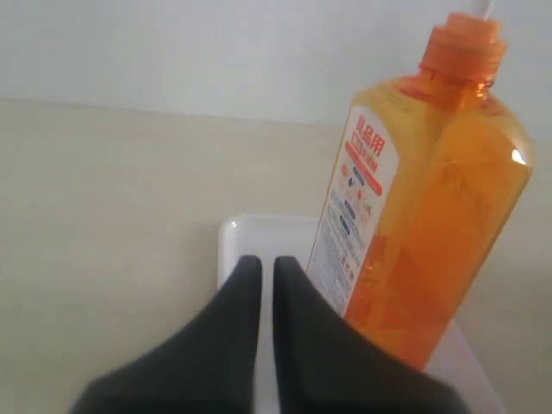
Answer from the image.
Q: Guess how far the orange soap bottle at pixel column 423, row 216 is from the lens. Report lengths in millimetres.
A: About 206 mm.
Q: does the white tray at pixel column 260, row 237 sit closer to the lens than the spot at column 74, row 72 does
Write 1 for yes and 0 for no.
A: 1
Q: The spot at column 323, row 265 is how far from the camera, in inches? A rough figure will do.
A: About 11 in.
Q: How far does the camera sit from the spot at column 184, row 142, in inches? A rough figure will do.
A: About 24 in.
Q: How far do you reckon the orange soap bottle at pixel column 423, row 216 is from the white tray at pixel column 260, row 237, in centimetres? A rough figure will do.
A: About 25 cm.
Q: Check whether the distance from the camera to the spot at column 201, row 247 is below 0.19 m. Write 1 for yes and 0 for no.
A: 0
